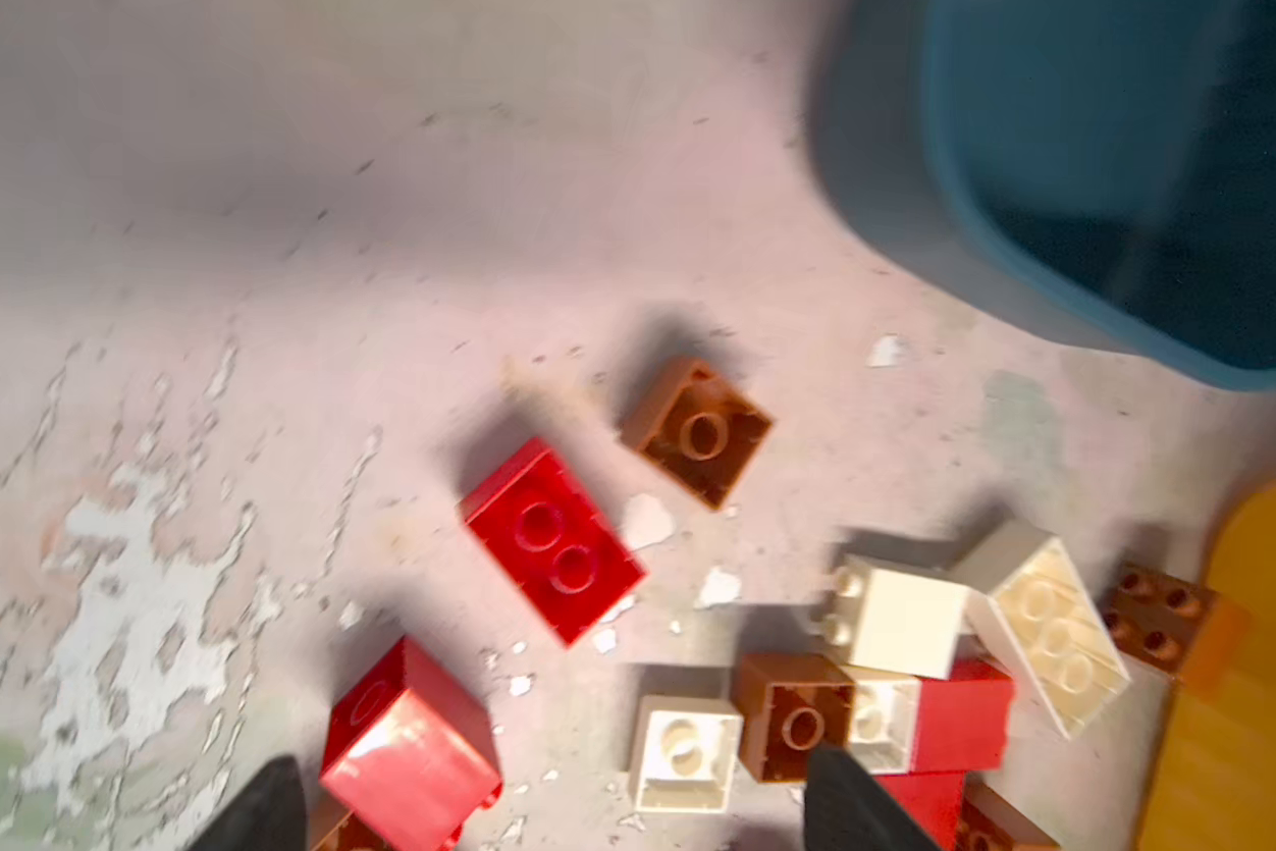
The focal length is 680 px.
**Question:** In the camera image, the red lego @ (541, 527) is absent from which side of the small white brick @ (895, 617): left or right?
**Answer:** right

**Question:** Would sliding the small white brick @ (895, 617) leftward in the image start closing the horizontal gap to the red lego @ (541, 527)?
**Answer:** yes

